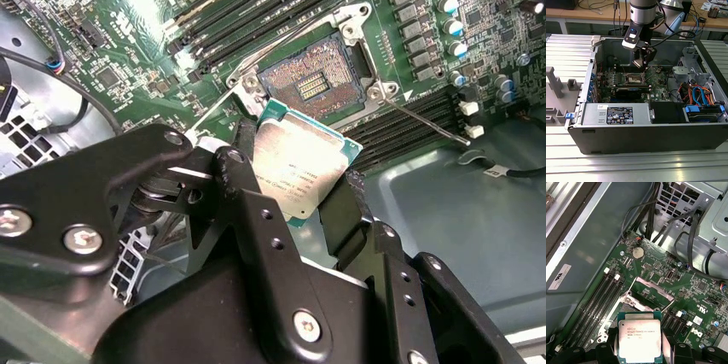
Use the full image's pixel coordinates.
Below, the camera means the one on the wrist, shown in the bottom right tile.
<question>depth of the green circuit board at pixel column 691, row 296</question>
<answer>257 millimetres</answer>
<question>In three-dimensional space, how far apart are the green circuit board at pixel column 691, row 296 and the surface at column 586, row 246?</question>
<answer>190 millimetres</answer>
<question>camera to the surface at column 649, row 285 distance pls</question>
<answer>250 millimetres</answer>
<question>How much distance lies between the surface at column 649, row 285 and the surface at column 711, row 328, point to point?</question>
<answer>126 millimetres</answer>
<question>What depth would a depth sensor at the camera report for the surface at column 586, row 246?</question>
<answer>160 millimetres</answer>
